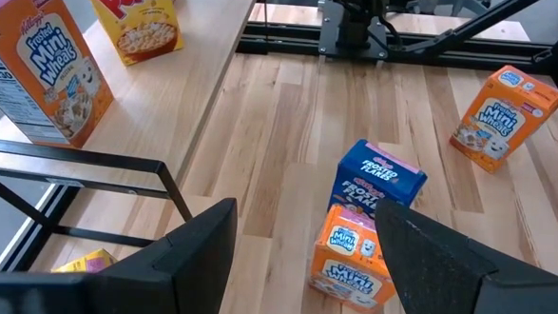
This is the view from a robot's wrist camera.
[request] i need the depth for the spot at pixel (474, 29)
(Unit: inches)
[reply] 20.1
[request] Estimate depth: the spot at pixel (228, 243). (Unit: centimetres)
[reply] 9.3
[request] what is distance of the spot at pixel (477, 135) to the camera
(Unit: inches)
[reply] 16.4
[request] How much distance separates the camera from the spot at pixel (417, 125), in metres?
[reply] 0.487
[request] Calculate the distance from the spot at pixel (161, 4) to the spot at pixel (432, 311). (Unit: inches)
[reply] 14.1
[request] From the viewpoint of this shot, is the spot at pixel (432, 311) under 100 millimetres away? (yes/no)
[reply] Yes.
